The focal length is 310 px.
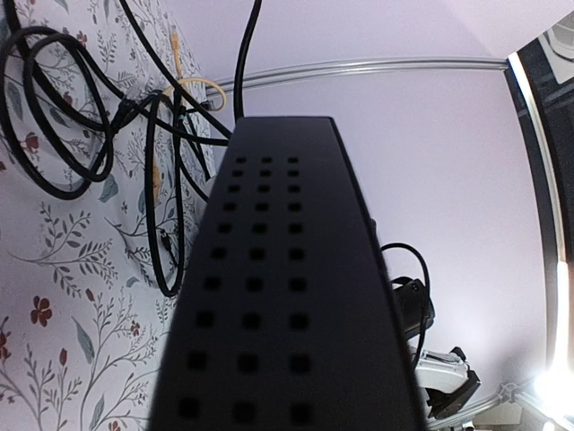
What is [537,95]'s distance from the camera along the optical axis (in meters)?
1.528

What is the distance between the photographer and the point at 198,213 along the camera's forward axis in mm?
454

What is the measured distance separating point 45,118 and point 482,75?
1047mm

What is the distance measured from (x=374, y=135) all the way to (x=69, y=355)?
759mm

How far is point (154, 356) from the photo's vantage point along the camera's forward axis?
23.4 cm

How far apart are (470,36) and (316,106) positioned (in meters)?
0.472

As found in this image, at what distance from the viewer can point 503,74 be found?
0.754 meters

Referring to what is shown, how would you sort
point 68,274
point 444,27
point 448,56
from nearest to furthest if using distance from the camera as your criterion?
point 68,274, point 444,27, point 448,56

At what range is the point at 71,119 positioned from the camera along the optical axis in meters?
0.172

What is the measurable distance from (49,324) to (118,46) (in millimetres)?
262

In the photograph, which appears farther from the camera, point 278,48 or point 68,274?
point 278,48

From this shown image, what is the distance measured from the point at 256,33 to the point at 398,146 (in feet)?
1.459

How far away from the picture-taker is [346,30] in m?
0.597

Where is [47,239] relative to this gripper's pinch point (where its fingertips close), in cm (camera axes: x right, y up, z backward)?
(-13.5, 3.6, -4.4)

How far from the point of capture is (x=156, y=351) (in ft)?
0.790

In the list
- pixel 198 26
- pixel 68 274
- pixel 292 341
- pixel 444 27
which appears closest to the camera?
pixel 292 341

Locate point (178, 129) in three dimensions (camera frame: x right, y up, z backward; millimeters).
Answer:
(-143, 111, -390)

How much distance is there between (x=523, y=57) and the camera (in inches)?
62.29

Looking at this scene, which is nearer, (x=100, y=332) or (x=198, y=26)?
(x=100, y=332)

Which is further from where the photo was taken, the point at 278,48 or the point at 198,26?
the point at 278,48

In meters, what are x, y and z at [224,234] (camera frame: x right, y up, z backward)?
(-0.009, -0.004, -0.046)

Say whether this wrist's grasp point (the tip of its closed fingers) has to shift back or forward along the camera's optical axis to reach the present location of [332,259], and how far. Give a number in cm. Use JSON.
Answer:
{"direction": "back", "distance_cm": 5.1}

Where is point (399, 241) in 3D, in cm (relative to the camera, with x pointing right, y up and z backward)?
(28.8, -7.7, -72.6)

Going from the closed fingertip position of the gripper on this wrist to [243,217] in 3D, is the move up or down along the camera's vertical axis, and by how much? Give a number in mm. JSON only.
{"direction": "up", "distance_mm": 51}

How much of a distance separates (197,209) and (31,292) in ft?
1.120

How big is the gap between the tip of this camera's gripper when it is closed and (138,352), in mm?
177

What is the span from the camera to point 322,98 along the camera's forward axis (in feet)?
2.465
